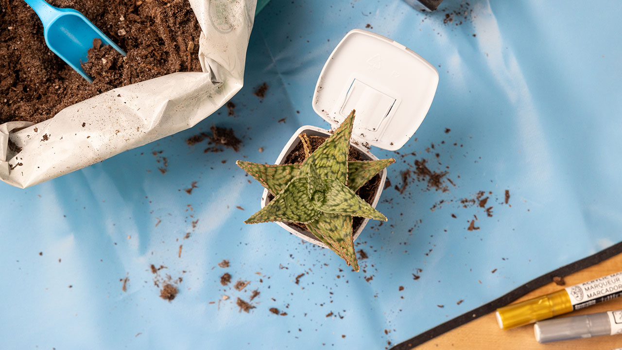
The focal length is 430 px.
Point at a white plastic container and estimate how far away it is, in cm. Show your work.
Location: (373, 98)
Endpoints: (289, 231), (401, 46)
Span in pixels = √((401 - 289)² + (231 - 46)²) = 216 px
Actual span ≈ 13.5 cm
Distance from the camera = focal length × actual span / span in pixels = 430 × 13.5 / 216 = 26.9 cm
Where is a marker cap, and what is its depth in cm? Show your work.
Location: (533, 309)
Endpoints: (497, 320), (570, 299)
Span in pixels = √((570 - 497)² + (320 - 299)²) = 76 px
Actual span ≈ 5.3 cm
Distance from the camera = focal length × actual span / span in pixels = 430 × 5.3 / 76 = 30.0 cm
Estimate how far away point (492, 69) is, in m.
0.32
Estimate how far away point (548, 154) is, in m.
0.32
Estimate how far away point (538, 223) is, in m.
0.32
